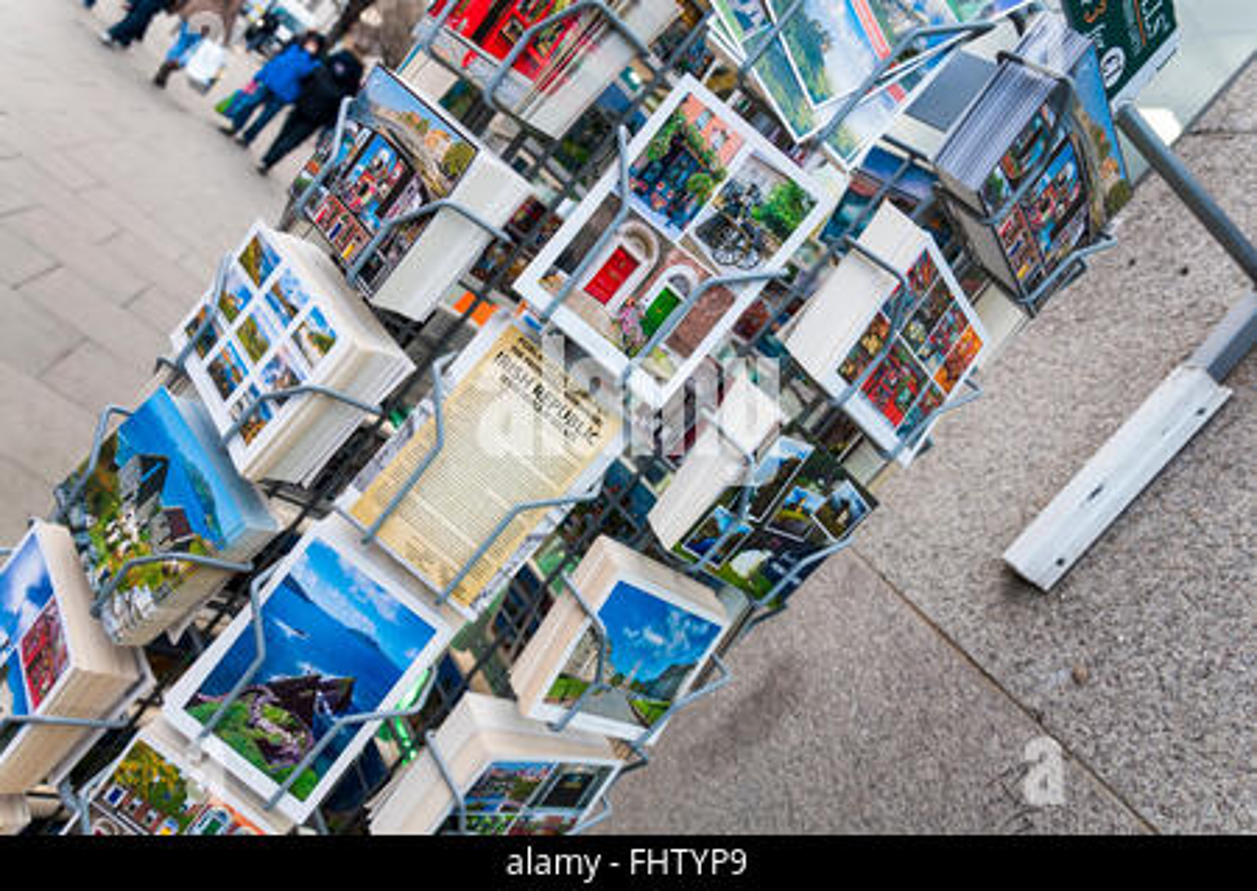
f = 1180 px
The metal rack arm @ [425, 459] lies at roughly 59.2 cm from the camera.
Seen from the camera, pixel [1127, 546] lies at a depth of 85.9 cm.
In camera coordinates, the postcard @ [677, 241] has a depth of 58.4 cm.
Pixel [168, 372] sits 67.1 cm from the camera.
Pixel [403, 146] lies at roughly 59.4 cm from the camera.
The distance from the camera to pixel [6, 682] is 65.0 cm.
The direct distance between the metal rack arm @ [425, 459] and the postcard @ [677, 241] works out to 16.6 cm.
